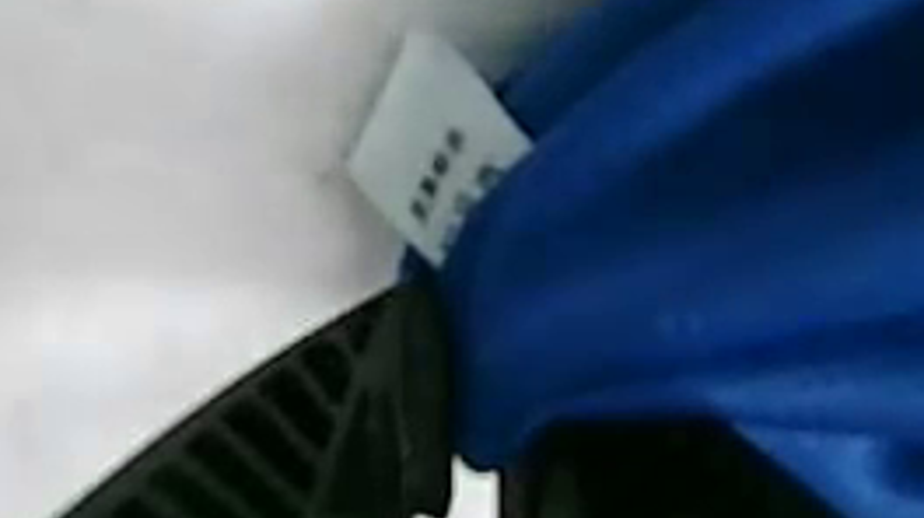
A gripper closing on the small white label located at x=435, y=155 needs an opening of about 1.1 centimeters.
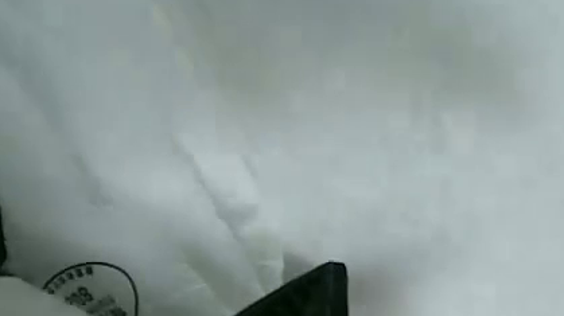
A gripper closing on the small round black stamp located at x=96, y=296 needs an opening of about 1.7 centimeters.
